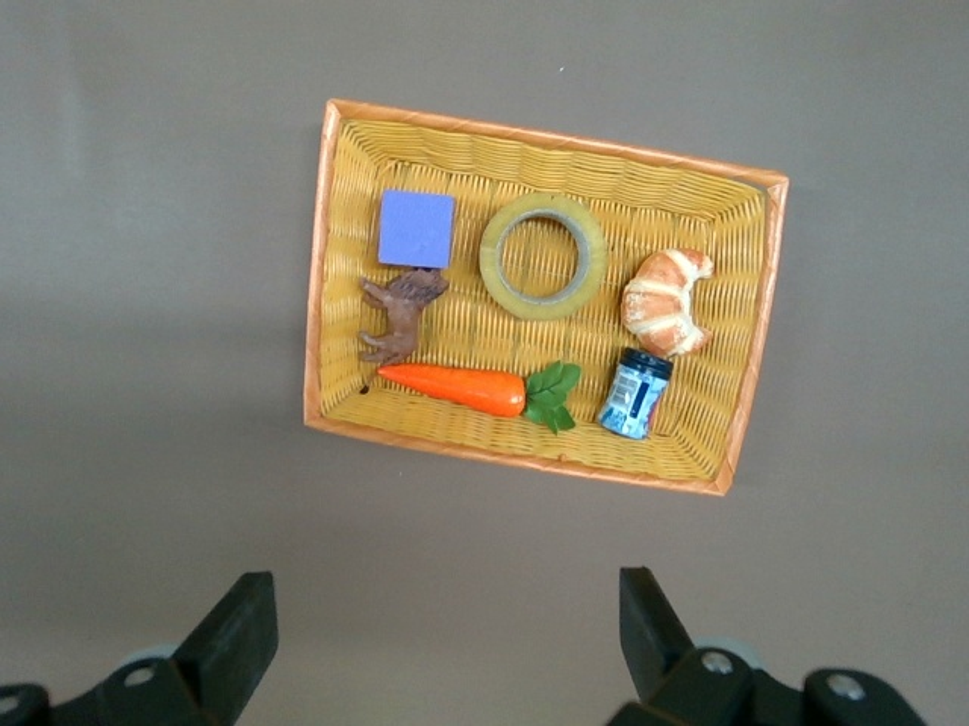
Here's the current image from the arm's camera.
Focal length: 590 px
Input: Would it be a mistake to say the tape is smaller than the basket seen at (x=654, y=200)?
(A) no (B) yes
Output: A
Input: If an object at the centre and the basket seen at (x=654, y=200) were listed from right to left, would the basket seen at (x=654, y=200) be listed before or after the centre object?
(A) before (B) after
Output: A
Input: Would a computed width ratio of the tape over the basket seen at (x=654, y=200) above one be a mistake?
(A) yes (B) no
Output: A
